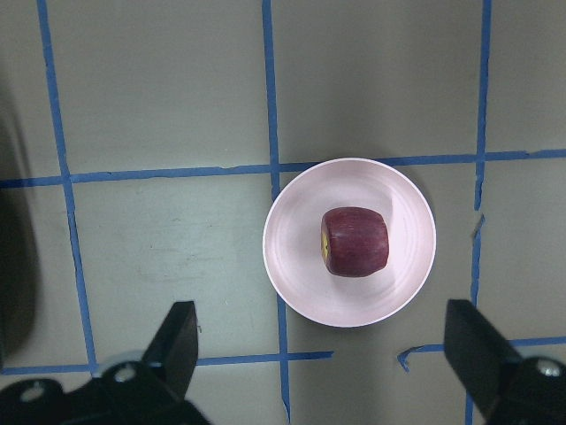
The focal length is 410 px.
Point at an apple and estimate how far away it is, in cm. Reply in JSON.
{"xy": [355, 239], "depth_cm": 41.3}
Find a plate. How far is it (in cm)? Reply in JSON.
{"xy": [332, 300], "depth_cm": 49.8}
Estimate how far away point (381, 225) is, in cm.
42.4
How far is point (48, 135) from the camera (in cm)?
46.1
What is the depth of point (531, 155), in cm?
48.1
